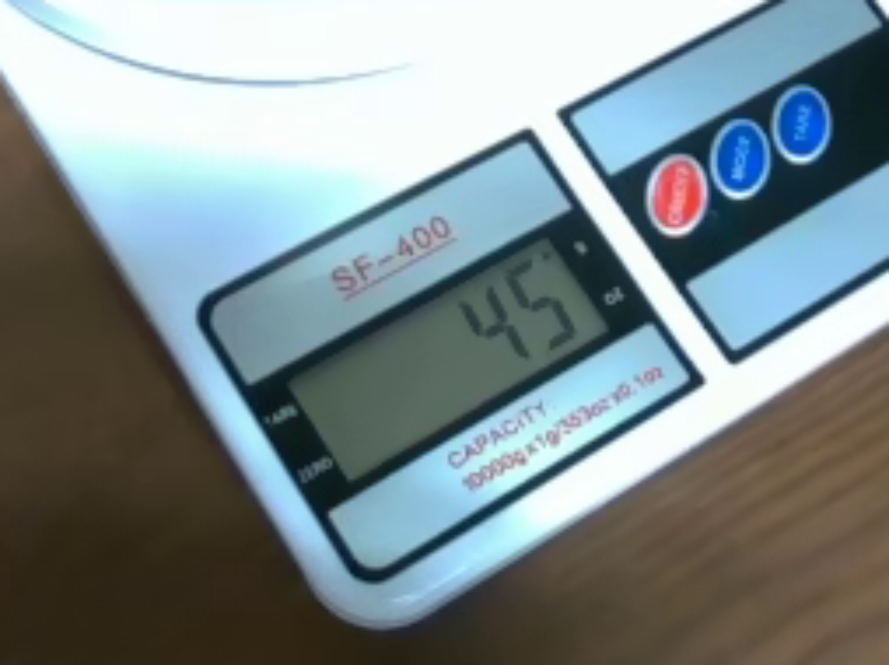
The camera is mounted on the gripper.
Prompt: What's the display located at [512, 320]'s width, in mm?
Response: around 19 millimetres

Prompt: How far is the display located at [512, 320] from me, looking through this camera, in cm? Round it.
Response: around 19 centimetres

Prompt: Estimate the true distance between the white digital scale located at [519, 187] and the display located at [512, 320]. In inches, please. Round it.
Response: around 1 inch

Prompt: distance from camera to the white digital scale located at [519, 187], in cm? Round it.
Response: around 20 centimetres

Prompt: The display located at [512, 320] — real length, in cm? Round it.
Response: around 5 centimetres

